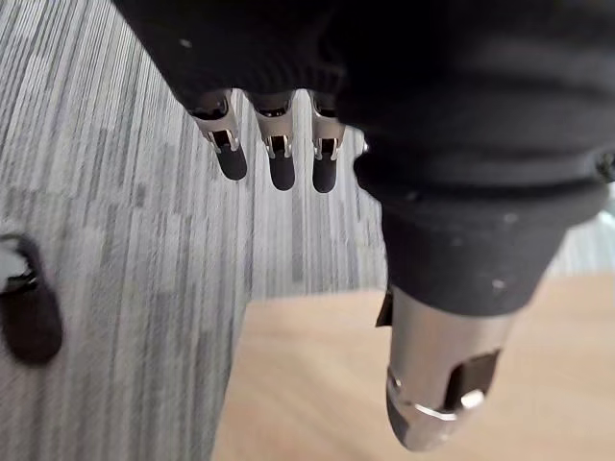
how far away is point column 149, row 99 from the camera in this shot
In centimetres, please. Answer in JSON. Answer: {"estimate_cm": 57.3}
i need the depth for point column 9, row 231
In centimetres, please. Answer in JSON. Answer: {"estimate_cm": 42.3}
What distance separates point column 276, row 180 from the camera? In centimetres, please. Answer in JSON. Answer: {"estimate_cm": 18.2}
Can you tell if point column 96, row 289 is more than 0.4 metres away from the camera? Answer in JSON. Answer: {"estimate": true}
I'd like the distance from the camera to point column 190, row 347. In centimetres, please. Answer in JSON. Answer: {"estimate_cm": 53.9}
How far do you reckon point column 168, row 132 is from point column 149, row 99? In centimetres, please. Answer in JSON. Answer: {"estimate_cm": 7.0}
